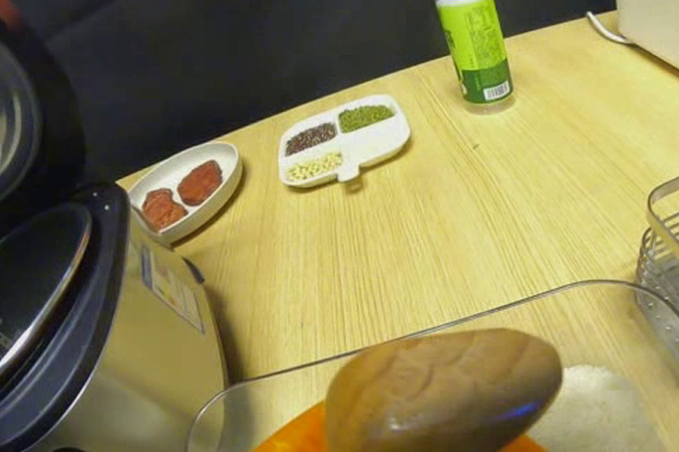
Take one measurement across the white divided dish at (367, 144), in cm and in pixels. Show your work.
Real size ≈ 16.4 cm
Edges: (278, 167), (407, 119)
Size in the image = sqrt((407 - 278)^2 + (167 - 119)^2) = 138 px
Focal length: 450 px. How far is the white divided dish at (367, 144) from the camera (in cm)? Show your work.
Distance = focal length * real size / size in the image = 450 * 16.4 / 138 = 53.5 cm
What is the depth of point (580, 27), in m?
0.624
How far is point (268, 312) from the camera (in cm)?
34.7
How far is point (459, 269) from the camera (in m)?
0.323
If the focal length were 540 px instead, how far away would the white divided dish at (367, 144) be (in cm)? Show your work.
Distance = focal length * real size / size in the image = 540 * 16.4 / 138 = 64.2 cm
